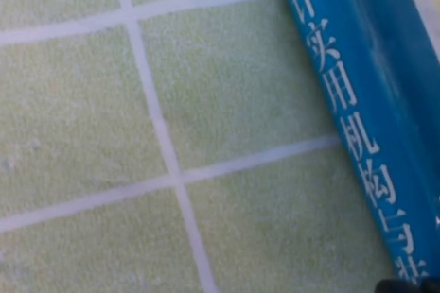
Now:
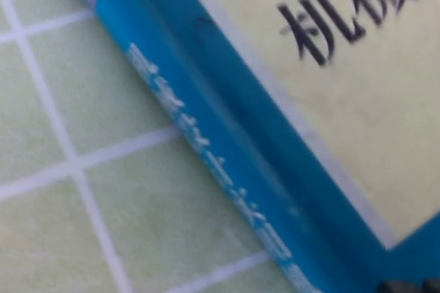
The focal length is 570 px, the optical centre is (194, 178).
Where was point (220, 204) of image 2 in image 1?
[283, 80]
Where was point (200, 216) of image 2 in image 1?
[258, 90]
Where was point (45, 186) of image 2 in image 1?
[95, 32]
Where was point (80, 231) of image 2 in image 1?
[128, 86]
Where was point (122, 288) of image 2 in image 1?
[167, 153]
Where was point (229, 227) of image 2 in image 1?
[289, 106]
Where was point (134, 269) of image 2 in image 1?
[182, 136]
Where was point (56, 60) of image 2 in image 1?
out of view
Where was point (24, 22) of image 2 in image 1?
out of view
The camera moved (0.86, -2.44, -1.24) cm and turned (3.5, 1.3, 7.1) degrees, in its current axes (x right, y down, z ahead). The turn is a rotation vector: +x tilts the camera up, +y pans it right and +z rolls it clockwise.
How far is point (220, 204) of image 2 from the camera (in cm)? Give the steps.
In image 1: (283, 80)
Lens distortion: small
With the camera's turn undone = (283, 80) rotated by (-3.5, -1.3, -7.1) degrees = (259, 106)
Parallax in y = 106 − 204 = -98 px
Pixels from centre = 106 − 178 = -72 px
Depth = (focal length × move down − pixels from centre × move ahead) / parallax = (570 × (-2.44) − (-72) × (-1.24)) / (-98) = (-1390.8 − 89.28) / (-98) = -1480.08 / (-98) = 15.1 cm
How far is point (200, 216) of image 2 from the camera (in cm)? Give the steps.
In image 1: (258, 90)
Lens distortion: small
With the camera's turn undone = (258, 90) rotated by (-3.5, -1.3, -7.1) degrees = (235, 119)
Parallax in y = 119 − 216 = -97 px
Pixels from centre = 119 − 178 = -59 px
Depth = (focal length × move down − pixels from centre × move ahead) / parallax = (570 × (-2.44) − (-59) × (-1.24)) / (-97) = (-1390.8 − 73.16) / (-97) = -1463.96 / (-97) = 15.1 cm
